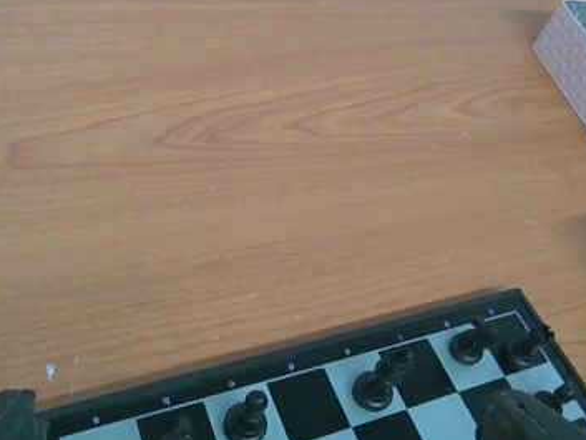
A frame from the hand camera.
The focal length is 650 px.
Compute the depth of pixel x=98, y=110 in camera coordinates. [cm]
41.6 cm
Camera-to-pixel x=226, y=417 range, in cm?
29.2 cm
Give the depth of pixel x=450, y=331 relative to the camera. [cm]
35.8 cm
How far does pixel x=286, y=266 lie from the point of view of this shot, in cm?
37.7 cm
